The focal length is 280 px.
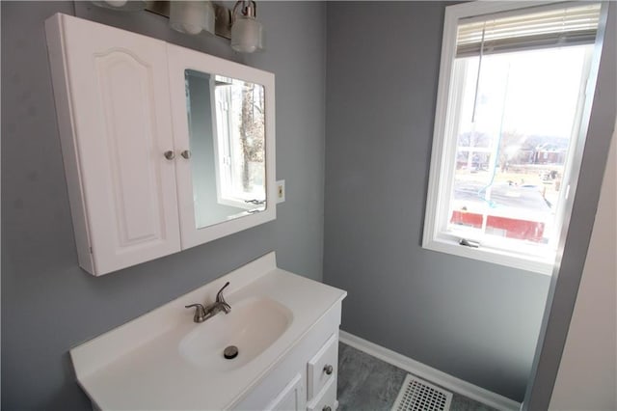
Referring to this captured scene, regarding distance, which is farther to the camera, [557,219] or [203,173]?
[557,219]

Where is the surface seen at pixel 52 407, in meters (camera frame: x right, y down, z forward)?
(-0.76, 0.60, 0.83)

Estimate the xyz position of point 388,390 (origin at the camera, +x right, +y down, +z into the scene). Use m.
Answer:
(0.49, 1.14, 1.72)

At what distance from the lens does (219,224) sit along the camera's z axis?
3.57 ft

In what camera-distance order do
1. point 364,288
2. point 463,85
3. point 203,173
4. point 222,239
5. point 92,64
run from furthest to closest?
point 364,288, point 463,85, point 222,239, point 203,173, point 92,64

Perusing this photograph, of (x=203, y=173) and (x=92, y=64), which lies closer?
(x=92, y=64)

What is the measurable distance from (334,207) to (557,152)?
1223mm

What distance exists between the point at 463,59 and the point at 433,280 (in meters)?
1.24

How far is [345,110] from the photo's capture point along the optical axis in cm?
179

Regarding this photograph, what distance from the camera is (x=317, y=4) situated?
1.67 m

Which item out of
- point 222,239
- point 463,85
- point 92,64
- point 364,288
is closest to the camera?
point 92,64

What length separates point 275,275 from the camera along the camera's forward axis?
1.50 m

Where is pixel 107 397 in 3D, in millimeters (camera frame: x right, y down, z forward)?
(-570, 542, 791)

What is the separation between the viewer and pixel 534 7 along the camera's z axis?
1242 millimetres

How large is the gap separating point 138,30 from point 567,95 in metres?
1.78

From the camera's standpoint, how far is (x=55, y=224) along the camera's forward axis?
0.78 m

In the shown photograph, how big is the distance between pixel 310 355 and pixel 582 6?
1848 mm

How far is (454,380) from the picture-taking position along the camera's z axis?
172cm

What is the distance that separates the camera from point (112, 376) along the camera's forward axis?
0.86 m

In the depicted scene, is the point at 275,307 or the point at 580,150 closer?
the point at 580,150

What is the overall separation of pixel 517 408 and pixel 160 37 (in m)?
2.48

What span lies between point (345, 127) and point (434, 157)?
58cm

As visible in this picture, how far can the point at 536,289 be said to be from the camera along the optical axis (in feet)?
4.62
